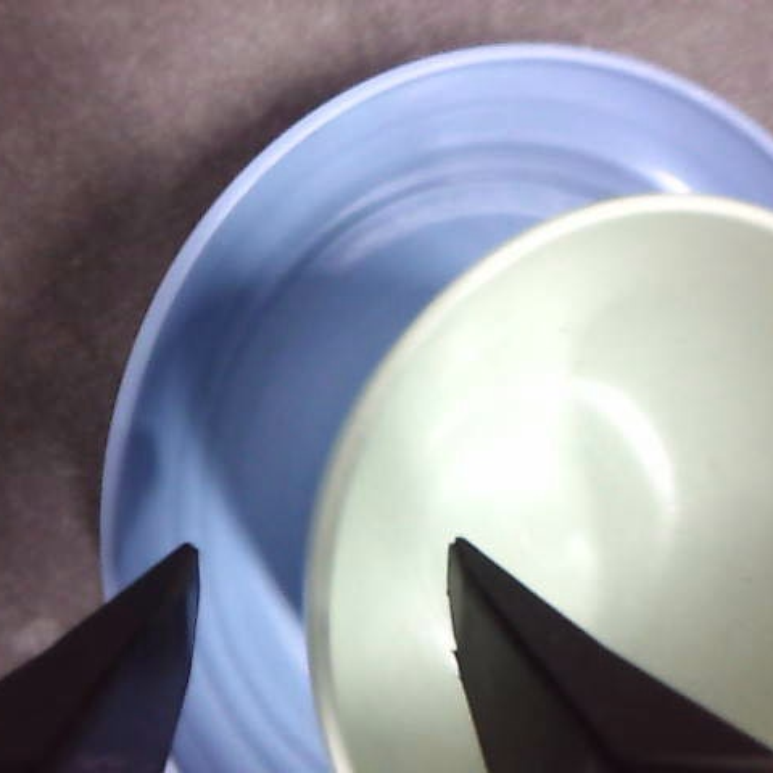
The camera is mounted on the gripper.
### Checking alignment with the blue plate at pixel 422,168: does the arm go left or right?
Right.

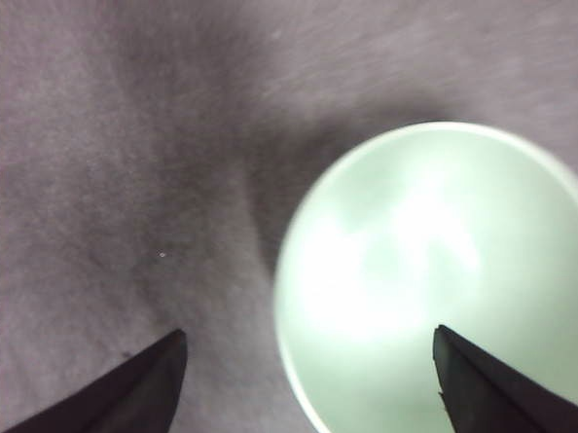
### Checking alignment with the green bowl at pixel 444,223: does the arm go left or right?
Right.

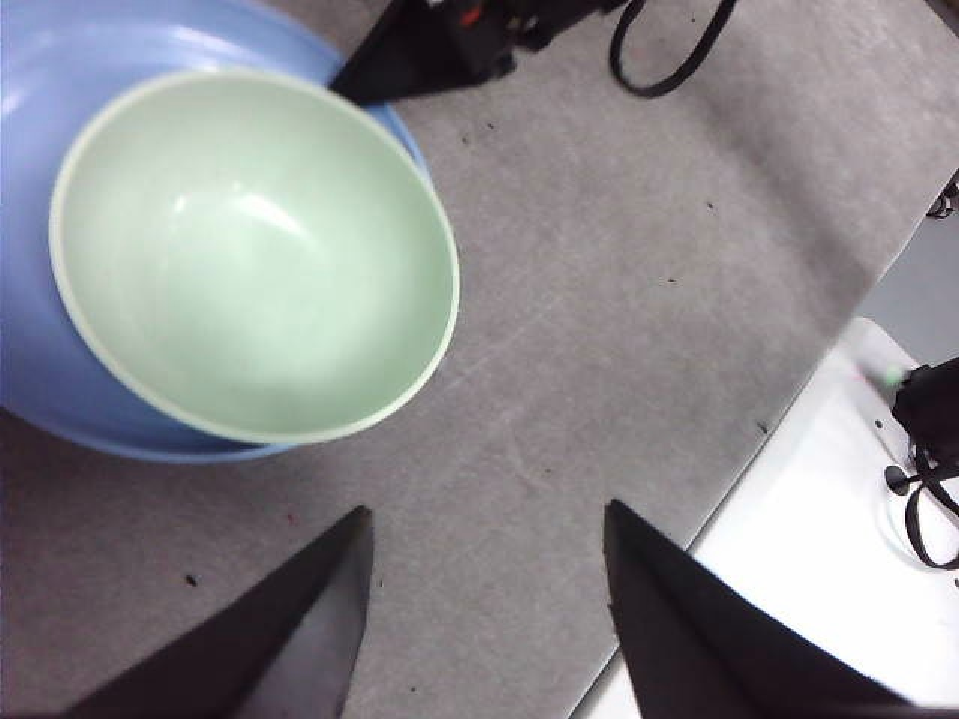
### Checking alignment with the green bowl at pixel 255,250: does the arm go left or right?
Left.

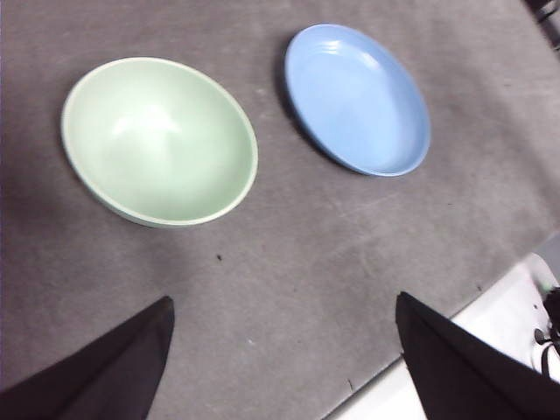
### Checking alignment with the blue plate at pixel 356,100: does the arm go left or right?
Right.

